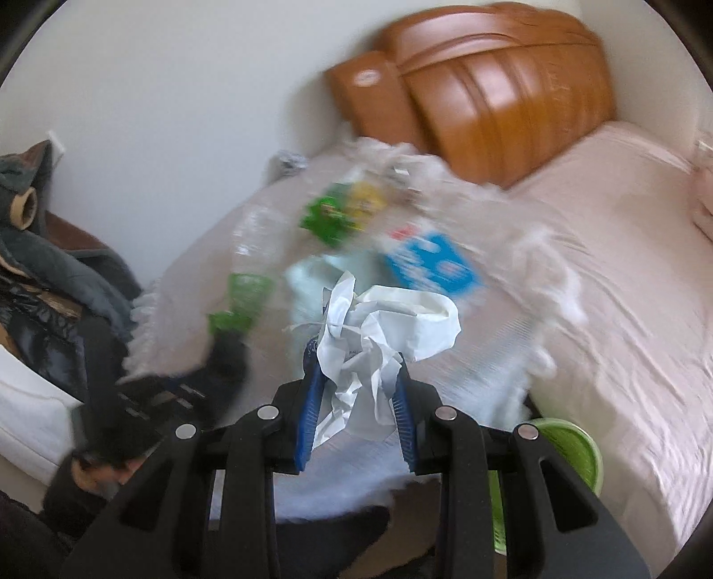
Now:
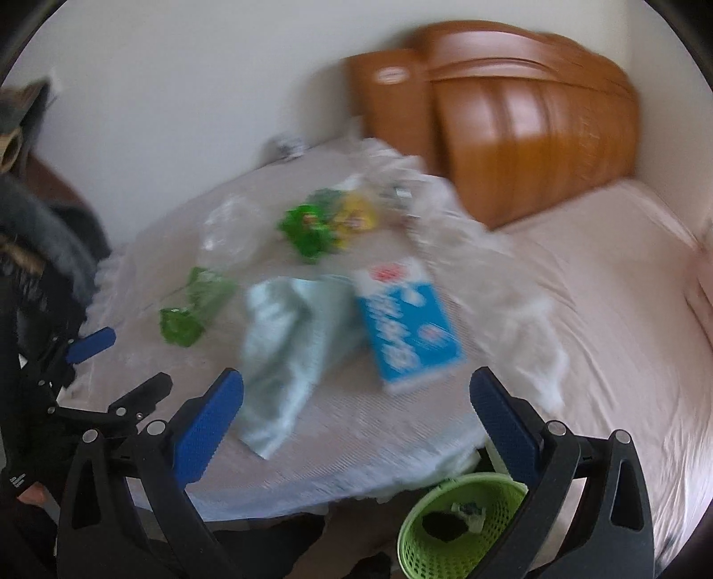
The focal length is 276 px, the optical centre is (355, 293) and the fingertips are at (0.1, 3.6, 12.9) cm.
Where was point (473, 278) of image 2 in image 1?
[477, 227]
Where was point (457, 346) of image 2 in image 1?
[474, 275]
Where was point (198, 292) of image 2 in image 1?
[240, 295]
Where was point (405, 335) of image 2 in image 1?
[429, 275]
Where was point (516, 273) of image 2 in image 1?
[514, 214]
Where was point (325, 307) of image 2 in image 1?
[356, 270]
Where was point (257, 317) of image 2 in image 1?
[300, 292]
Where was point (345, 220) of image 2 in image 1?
[357, 206]
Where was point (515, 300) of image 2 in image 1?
[518, 235]
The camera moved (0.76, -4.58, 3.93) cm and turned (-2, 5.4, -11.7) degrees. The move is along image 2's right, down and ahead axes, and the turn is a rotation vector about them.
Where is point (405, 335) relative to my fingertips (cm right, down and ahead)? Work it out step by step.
Match in image 1: (429, 275)
Lens distortion: small
Without the rotation = (429, 275) rotated by (2, -5.4, 11.7) degrees = (405, 278)
Shift in y = 278 - 335 = -57 px
Pixels from centre = 278 - 293 = -15 px
Depth = (focal length * move down - pixels from centre * move ahead) / shift = (276 * (-4.58) - (-15) * 3.93) / (-57) = (-1264.08 - (-58.95)) / (-57) = -1205.13 / (-57) = 21.1 cm
Right of the camera = (x - centre x) * depth / focal length = (405 - 355) * 21.1 / 276 = 3.8 cm
Down from the camera = (y - centre y) * depth / focal length = (335 - 293) * 21.1 / 276 = 3.2 cm
Offset = (right, down, depth) - fingertips = (3.8, 3.2, 21.1) - (0.1, 3.6, 12.9) = (3.7, -0.4, 8.2) cm
Would the fingertips close on that exact spot? no
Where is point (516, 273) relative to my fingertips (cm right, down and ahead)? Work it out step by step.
Match in image 1: (514, 214)
Lens distortion: too large to triangulate
Depth by eye ≈ 25.0 cm
Right of the camera ≈ 16.6 cm
Down from the camera ≈ -2.0 cm
Offset = (right, down, depth) - fingertips = (16.6, -2.0, 25.0) - (0.1, 3.6, 12.9) = (16.5, -5.6, 12.1) cm
Would the fingertips close on that exact spot? no
